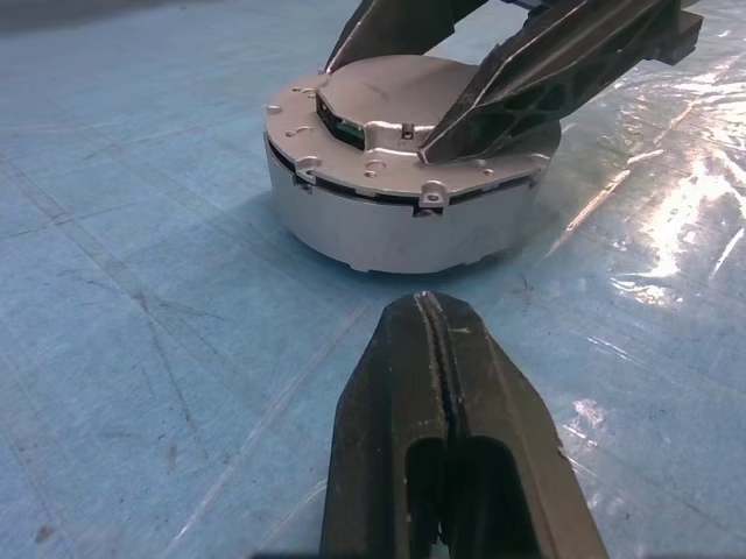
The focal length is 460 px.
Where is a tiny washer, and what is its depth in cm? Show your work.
Position in the image: (356, 195)
Endpoints: (268, 164), (548, 164)
Size in the image = 548 - 268 = 280 px
True size ≈ 8.2 cm
Depth = focal length * true size / size in the image = 460 * 8.2 / 280 = 13.5 cm
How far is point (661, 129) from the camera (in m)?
0.237
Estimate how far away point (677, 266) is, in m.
0.154
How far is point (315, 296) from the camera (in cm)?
13.7
